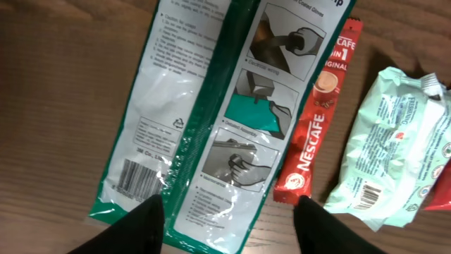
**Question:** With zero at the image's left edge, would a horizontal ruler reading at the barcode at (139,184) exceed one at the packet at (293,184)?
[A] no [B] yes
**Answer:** A

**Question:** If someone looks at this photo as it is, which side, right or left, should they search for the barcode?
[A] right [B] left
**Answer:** B

